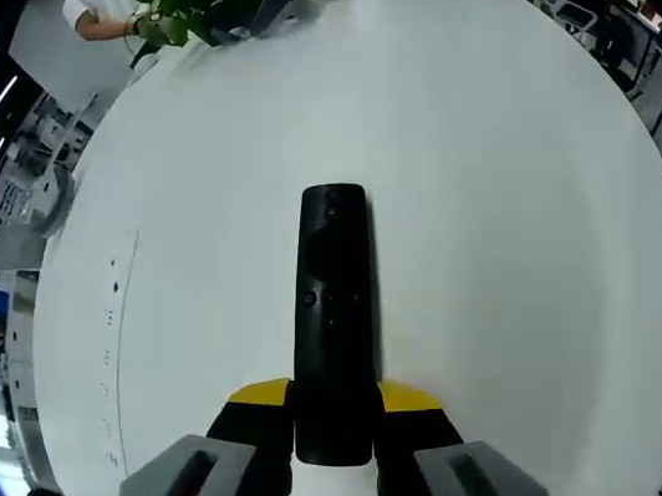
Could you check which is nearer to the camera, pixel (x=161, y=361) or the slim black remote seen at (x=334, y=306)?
the slim black remote seen at (x=334, y=306)
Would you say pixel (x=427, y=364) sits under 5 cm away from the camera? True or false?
false
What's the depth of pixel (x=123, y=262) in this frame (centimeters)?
20.8 cm
